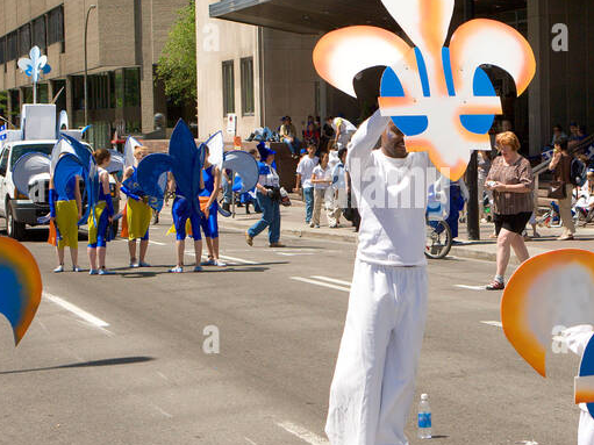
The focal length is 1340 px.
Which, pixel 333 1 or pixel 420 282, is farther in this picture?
pixel 333 1

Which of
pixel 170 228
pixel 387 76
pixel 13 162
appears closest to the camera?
pixel 387 76

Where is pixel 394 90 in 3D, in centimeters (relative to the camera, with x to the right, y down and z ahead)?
(50, -68, 689)

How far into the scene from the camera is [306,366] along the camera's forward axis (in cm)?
1120

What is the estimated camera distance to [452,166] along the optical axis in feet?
22.3

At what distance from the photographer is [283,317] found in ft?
47.2

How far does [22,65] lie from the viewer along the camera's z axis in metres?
43.3

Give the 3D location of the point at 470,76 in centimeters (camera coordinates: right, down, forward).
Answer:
(90, -76, 691)

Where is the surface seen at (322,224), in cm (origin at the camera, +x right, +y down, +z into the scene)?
(61, 6, 3177)

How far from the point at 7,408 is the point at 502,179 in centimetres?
855

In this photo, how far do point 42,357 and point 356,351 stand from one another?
551cm

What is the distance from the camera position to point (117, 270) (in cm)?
2104

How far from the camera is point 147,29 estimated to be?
80159 millimetres

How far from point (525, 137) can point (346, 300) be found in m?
25.3

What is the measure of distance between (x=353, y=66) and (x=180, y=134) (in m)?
12.2

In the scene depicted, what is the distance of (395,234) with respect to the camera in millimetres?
7378

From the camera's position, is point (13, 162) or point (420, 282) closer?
point (420, 282)

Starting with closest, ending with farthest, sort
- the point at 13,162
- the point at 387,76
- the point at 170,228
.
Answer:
the point at 387,76
the point at 13,162
the point at 170,228

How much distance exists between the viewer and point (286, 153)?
42973 millimetres

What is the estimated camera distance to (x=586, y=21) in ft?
117

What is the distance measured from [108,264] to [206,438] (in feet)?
46.2

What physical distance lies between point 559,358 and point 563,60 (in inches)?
969

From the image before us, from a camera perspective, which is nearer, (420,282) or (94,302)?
(420,282)
